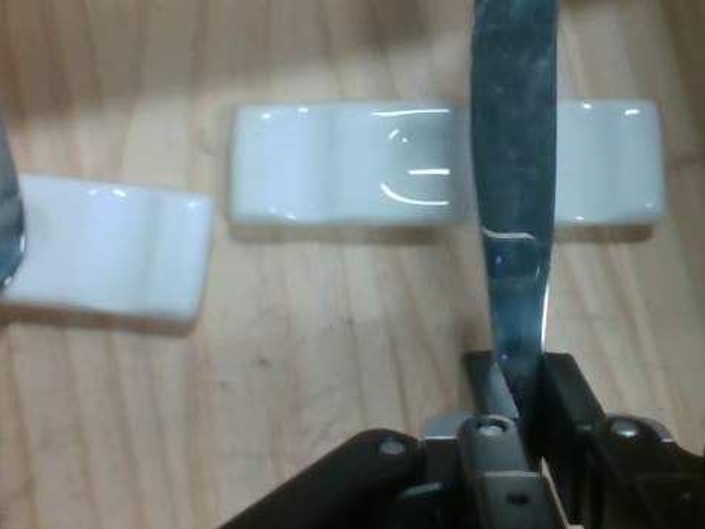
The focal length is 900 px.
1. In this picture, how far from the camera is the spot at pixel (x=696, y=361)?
9.5 in
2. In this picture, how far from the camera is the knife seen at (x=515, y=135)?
7.0 in
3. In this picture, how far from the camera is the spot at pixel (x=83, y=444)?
9.6 in
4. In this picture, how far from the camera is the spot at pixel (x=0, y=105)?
10.1 in
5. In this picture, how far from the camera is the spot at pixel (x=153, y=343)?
9.7 in
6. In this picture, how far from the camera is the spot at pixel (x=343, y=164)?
9.6 in
